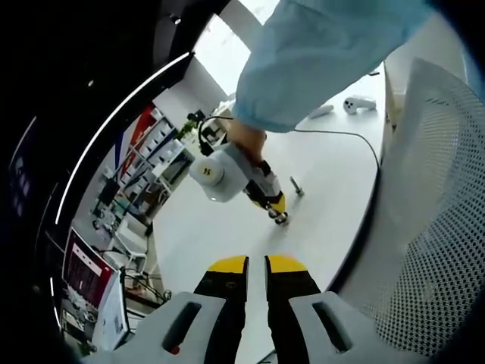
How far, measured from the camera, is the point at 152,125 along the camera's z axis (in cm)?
428.7

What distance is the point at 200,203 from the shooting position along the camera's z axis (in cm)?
70.4

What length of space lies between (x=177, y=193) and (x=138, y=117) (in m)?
4.987

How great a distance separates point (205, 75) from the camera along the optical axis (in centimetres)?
359.2

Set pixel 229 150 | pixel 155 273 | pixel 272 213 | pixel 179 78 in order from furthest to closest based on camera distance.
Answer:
1. pixel 179 78
2. pixel 155 273
3. pixel 272 213
4. pixel 229 150

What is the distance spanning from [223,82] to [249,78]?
4.326 m

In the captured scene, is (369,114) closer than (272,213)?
No

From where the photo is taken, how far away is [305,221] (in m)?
0.336

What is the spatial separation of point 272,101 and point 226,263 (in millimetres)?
177

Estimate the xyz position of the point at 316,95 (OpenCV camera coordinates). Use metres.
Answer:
(0.078, -0.110, 0.164)

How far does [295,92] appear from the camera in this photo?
6.40 inches

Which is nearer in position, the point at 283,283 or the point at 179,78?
the point at 283,283

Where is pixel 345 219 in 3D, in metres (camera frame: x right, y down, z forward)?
(0.186, 0.070, 0.280)

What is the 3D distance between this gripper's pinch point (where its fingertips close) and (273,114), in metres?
0.157

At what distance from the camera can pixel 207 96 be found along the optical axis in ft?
14.085

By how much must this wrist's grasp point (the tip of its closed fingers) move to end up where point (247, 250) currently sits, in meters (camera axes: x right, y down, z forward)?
(-0.009, 0.113, 0.252)

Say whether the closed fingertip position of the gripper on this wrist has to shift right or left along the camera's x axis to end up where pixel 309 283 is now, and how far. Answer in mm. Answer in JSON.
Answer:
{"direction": "right", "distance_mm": 32}

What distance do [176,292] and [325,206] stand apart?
527 mm

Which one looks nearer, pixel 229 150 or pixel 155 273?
pixel 229 150

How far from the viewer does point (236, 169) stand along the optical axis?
21.8cm

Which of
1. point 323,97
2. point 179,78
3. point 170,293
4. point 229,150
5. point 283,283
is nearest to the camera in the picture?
point 283,283

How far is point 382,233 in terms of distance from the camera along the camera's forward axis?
210mm

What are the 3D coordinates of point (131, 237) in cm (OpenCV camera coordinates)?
(-266.2, 116.0, 263.1)

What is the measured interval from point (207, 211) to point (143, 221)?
409.5cm

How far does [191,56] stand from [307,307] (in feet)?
16.721

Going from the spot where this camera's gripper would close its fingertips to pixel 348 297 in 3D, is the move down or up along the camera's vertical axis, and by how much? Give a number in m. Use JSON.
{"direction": "down", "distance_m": 0.135}

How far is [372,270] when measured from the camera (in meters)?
0.183
